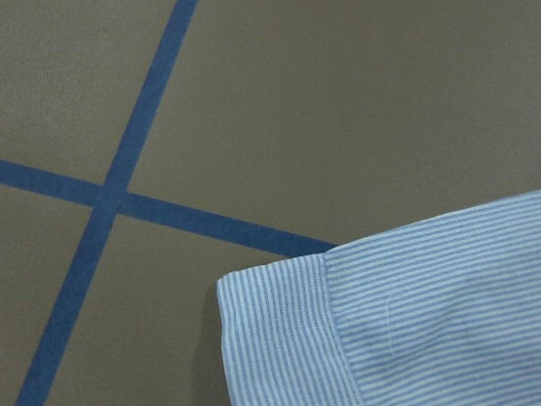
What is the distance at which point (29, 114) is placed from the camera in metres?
0.199

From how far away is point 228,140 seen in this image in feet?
0.650

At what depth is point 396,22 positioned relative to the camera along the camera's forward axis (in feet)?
0.726

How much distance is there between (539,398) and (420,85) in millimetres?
139

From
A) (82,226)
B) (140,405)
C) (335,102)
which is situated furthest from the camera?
(335,102)

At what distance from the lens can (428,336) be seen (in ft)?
0.560

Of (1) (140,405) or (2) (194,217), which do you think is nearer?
(1) (140,405)

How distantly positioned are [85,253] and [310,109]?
4.44 inches

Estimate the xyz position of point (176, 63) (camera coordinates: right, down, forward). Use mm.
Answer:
(-43, -64, 210)

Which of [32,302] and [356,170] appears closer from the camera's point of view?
[32,302]

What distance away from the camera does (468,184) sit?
0.195 meters

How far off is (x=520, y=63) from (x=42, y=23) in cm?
22.9

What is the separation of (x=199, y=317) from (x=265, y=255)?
0.035 metres

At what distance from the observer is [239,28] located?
0.217 m

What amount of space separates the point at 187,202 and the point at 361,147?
0.079 m

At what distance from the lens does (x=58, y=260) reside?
0.179m

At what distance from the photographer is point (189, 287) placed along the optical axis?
17.7 cm

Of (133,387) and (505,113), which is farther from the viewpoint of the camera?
(505,113)

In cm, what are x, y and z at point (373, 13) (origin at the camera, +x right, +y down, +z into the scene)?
(5.1, -9.4, 22.3)

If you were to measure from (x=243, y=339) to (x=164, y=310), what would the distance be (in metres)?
0.034

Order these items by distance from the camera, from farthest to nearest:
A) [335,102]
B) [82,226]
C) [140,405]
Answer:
[335,102] > [82,226] > [140,405]

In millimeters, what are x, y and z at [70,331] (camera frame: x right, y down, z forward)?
(-75, 48, 171)

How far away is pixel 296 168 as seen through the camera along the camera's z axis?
0.195m
